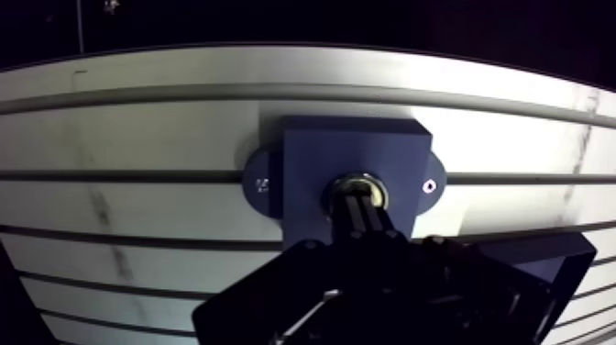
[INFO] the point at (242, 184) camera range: 19.2cm
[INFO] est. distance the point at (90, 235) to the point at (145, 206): 6.2cm
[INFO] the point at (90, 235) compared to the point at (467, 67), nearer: the point at (467, 67)
